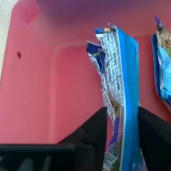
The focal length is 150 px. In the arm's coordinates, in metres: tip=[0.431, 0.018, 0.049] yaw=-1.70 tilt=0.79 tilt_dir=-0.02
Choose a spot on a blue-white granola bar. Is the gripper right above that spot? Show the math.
Blue-white granola bar: pixel (120, 90)
Going straight down, the gripper lands at: (121, 112)
Error right in the image ~ 0.000 m
Error up in the image ~ 0.009 m
Image right, in the arm's axes = (cos(yaw), sin(yaw)) = (cos(-1.70), sin(-1.70)) = (-0.129, -0.992)
Image up, in the arm's axes = (-sin(yaw), cos(yaw)) = (0.992, -0.129)
Move = error right * image right + error up * image up = 0.000 * (-0.129, -0.992) + 0.009 * (0.992, -0.129) = (0.009, -0.001) m
Target = tip + move = (0.431, 0.018) + (0.009, -0.001) = (0.440, 0.017) m
Distance to move = sqrt(0.009**2 + (-0.001)**2) = 0.009 m
Lined up (within 0.02 m)? 0.009 < 0.02, so yes
